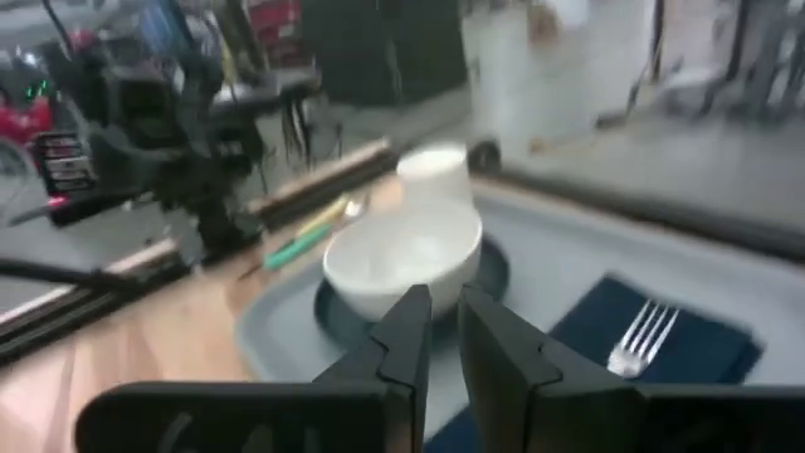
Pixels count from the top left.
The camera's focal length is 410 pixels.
Tell me the gap between the fingertips and the white cup. 383 millimeters
How much reach is still needed along the approach axis to get level with the dark round plate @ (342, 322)? 239 millimeters
Give the depth of the white bowl @ (409, 246) relative to the camera. 438 millimeters
How far to the left or right of where the gripper is pointing is the white bowl @ (409, 246)? left: 5 millimeters
Before grasping the dark round plate, what lateral and vertical alignment move is needed? left: 70 millimeters, down: 167 millimeters
